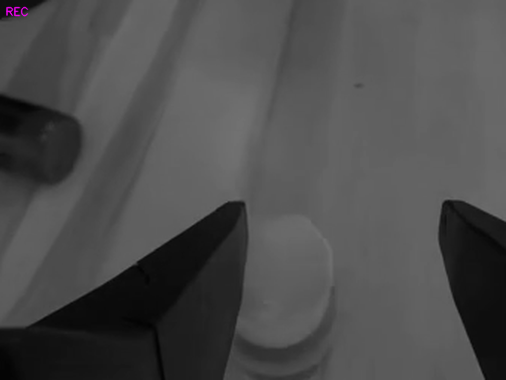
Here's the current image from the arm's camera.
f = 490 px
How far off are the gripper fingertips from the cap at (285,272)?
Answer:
1.9 centimeters.
